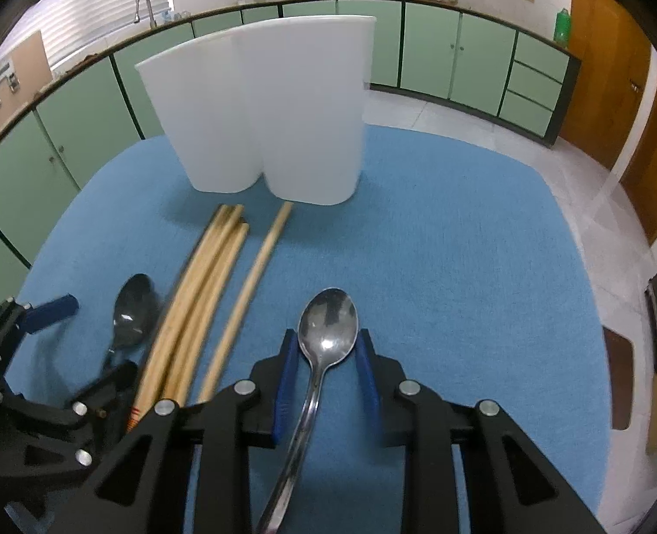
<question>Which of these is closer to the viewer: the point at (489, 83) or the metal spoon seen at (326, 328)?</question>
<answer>metal spoon seen at (326, 328)</answer>
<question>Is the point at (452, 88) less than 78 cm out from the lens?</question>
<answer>no</answer>
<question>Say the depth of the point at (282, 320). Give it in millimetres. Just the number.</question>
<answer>143</answer>
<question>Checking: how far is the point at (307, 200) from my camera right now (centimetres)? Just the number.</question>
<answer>18.8</answer>
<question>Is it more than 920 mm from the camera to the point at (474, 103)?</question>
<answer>yes</answer>
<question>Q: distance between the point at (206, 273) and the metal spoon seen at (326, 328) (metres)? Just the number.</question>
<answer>0.085</answer>
